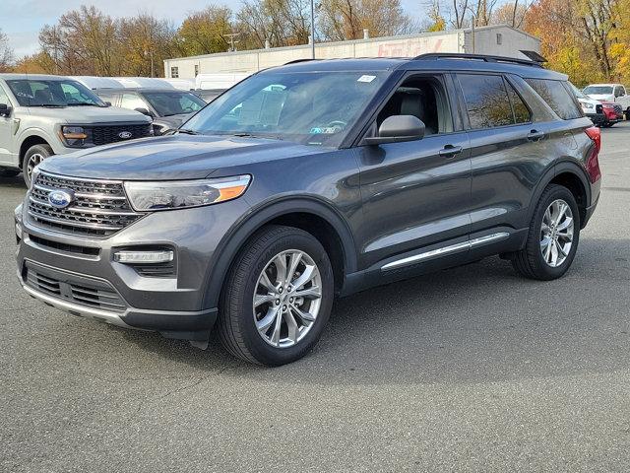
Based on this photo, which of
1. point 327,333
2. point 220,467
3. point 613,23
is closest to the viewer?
point 220,467

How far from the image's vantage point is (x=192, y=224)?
373 centimetres

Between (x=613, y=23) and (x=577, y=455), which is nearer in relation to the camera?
(x=577, y=455)

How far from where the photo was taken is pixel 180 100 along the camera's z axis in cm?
1463

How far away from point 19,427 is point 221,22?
80752 mm

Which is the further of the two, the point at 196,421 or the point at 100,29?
the point at 100,29

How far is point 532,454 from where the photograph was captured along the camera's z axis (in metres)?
3.18

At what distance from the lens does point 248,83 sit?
5.63 meters

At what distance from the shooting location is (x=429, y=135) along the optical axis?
5078 mm

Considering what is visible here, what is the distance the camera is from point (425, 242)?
4922 mm

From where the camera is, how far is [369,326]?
4918 millimetres

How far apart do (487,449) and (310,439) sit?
79 cm

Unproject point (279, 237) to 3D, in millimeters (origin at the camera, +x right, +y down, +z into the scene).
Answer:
(-200, 8, 4039)

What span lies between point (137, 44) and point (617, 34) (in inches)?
1919

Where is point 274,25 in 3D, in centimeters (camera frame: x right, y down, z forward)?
(-422, -2180, 7475)

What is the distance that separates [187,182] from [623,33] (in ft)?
189

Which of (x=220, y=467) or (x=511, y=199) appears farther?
(x=511, y=199)

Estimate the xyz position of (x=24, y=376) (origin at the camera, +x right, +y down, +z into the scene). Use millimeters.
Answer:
(-1593, 768, 3965)

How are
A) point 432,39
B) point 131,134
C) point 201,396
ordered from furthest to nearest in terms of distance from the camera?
point 432,39 → point 131,134 → point 201,396

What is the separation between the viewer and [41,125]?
34.6 ft

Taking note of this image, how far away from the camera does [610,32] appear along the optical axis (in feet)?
184

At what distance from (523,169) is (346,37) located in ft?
227

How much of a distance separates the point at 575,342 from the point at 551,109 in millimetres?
2453
